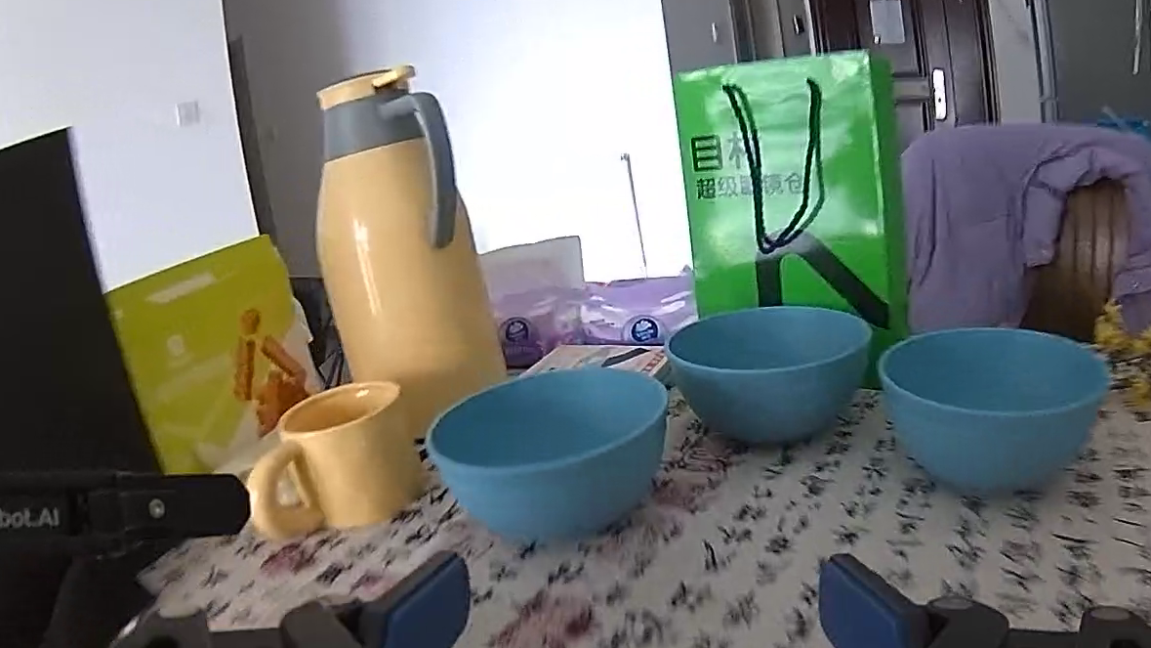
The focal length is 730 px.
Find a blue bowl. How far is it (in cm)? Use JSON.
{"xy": [565, 462], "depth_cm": 37.1}
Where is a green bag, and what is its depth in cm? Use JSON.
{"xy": [788, 145], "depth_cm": 54.6}
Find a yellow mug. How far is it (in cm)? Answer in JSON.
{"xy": [349, 457], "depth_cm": 46.1}
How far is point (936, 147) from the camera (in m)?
1.111
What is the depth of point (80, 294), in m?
0.393
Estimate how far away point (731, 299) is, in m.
0.620
